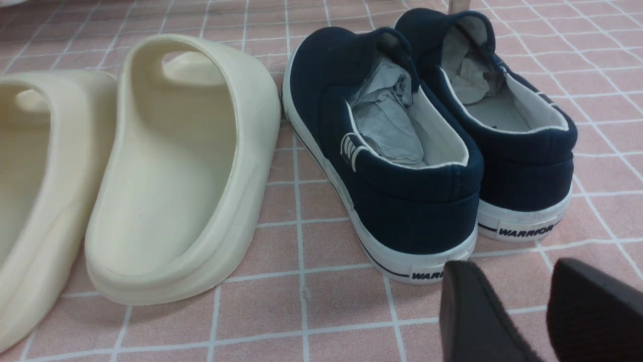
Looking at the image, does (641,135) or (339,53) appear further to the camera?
(641,135)

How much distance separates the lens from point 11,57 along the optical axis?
1.741 feet

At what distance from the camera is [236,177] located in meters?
0.295

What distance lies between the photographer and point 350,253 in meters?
0.294

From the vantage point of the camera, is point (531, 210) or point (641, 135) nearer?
point (531, 210)

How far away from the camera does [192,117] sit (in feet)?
1.248

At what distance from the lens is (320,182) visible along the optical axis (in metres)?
0.344

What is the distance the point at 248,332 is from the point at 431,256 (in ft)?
0.367

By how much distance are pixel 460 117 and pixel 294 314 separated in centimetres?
15.3

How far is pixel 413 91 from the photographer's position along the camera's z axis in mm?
297

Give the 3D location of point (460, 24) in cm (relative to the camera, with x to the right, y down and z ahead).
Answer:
(10.0, -11.5, 32.8)

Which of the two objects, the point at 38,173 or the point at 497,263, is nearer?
the point at 497,263

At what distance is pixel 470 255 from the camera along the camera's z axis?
288 millimetres

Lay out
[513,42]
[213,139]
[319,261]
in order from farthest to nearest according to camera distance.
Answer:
[513,42], [213,139], [319,261]

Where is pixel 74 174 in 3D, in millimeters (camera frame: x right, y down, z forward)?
(-169, -6, 312)

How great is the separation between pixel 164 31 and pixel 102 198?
32.4cm

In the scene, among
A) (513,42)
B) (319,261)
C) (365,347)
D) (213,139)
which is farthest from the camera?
(513,42)

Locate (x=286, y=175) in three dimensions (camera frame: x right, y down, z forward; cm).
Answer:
(-2.7, -0.7, 35.2)

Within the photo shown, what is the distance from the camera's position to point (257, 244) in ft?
0.997

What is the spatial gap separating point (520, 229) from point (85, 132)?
30.2 cm

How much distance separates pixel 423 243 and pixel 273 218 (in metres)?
0.114

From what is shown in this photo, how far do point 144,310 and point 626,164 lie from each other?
0.352m

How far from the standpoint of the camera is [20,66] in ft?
1.679
